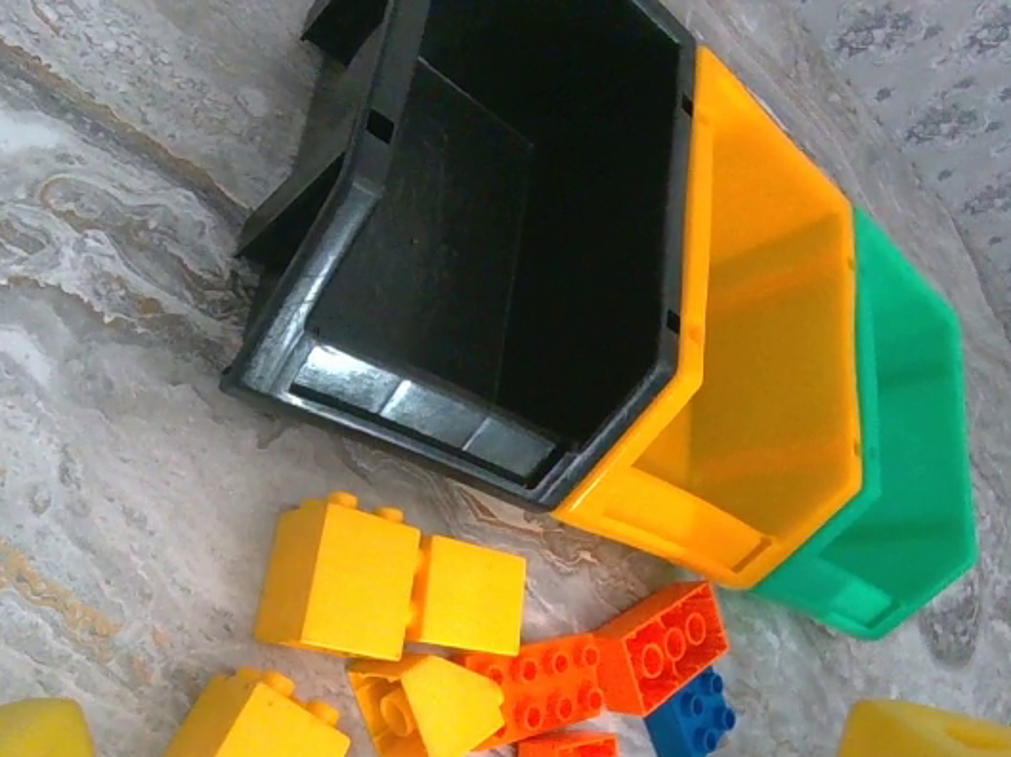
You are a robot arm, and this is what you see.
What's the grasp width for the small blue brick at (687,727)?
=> 3.6 cm.
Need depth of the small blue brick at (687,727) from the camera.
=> 30.3 cm.
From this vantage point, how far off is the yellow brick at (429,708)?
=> 21.4 cm.
